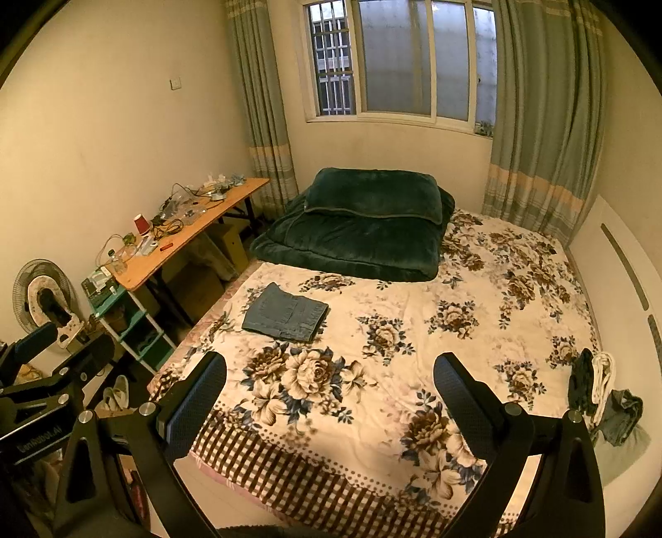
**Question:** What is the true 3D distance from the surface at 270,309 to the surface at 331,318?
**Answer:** 255 mm

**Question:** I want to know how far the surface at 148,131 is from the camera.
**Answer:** 1197 mm

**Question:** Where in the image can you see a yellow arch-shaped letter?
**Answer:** No yellow arch-shaped letter in view, so I can't say.

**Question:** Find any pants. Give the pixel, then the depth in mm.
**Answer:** 286,313, 1017 mm

